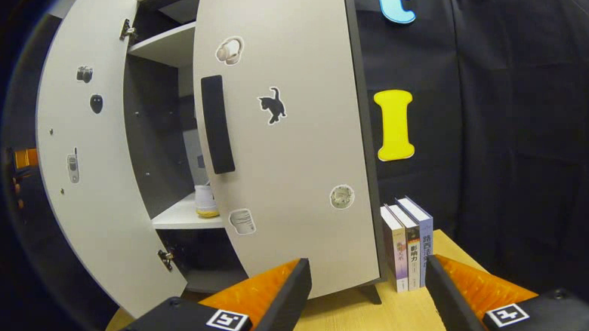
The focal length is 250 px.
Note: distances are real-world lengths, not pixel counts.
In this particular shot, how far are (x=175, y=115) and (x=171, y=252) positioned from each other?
43.2 cm

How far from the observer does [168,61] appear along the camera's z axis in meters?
0.561

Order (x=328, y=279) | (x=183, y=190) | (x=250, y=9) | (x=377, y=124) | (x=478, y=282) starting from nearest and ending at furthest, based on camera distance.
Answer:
(x=478, y=282) < (x=250, y=9) < (x=328, y=279) < (x=183, y=190) < (x=377, y=124)

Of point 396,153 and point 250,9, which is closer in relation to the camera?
point 250,9

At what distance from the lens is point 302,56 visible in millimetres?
348

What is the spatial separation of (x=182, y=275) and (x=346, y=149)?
535mm

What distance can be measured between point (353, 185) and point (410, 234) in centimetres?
22.8

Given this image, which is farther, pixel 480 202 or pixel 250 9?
pixel 480 202

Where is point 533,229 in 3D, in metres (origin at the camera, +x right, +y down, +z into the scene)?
(0.882, 0.316, 0.549)

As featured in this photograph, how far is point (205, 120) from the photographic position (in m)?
0.326

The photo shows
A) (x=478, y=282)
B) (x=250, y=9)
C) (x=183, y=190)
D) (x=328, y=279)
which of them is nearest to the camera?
(x=478, y=282)

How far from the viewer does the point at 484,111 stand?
2.417 feet

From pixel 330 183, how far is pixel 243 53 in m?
0.284

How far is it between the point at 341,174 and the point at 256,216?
0.555ft

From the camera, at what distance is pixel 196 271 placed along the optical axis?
57.2 centimetres

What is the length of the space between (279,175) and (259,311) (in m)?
0.308

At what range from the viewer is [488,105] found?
709 mm

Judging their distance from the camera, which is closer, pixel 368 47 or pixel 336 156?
pixel 336 156

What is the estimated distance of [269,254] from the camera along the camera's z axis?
0.429 m

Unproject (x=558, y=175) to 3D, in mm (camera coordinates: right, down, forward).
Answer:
(855, 59, 432)

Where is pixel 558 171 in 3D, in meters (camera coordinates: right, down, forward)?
(0.852, 0.043, 0.430)

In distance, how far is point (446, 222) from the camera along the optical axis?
3.101 ft

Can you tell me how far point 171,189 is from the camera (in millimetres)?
603
